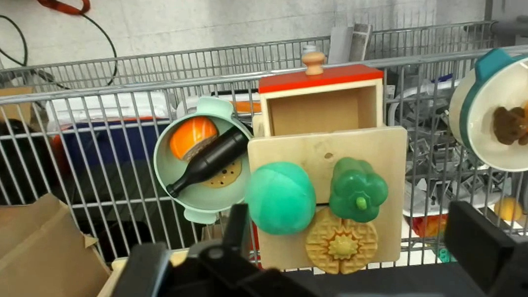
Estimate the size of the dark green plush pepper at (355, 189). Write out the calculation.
Physical size ≈ 4.6 cm
Endpoints: (331, 184), (387, 197)
Size in the image = √((387 − 331)² + (197 − 184)²) = 57 px
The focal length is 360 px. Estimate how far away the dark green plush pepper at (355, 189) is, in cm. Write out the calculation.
Depth = focal length × physical size ÷ size in the image = 360 × 4.6 ÷ 57 = 29.1 cm
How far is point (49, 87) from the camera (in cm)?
108.1
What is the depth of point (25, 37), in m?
1.048
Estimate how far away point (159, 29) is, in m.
1.043
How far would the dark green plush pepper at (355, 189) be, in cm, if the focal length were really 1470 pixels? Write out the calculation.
Depth = focal length × physical size ÷ size in the image = 1470 × 4.6 ÷ 57 = 118.6 cm
